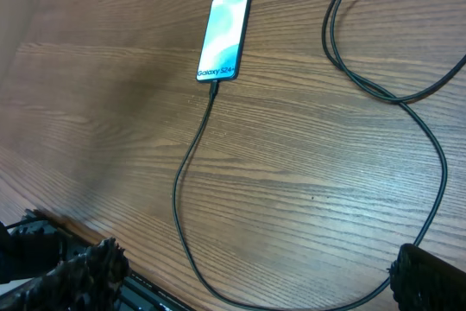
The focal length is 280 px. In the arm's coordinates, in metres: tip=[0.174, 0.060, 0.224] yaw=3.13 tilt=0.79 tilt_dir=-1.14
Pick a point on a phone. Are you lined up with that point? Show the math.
Phone: pixel (226, 26)
Going straight down, the gripper lands at: (348, 239)
Gap right in the picture ≈ -0.167 m
Gap up in the picture ≈ 0.328 m
Picture right, in the arm's axes = (cos(yaw), sin(yaw)) = (cos(3.13), sin(3.13)) = (-1.000, 0.012)
Picture up, in the arm's axes = (-sin(yaw), cos(yaw)) = (-0.012, -1.000)
Move = gap right × picture right + gap up × picture up = -0.167 × (-1.000, 0.012) + 0.328 × (-0.012, -1.000) = (0.163, -0.330) m
New position = tip + move = (0.174, 0.060) + (0.163, -0.330) = (0.337, -0.270) m
Distance to move = √(0.163² + (-0.330)²) = 0.368 m
Lined up (within 0.02 m)? 0.368 ≥ 0.02, so no
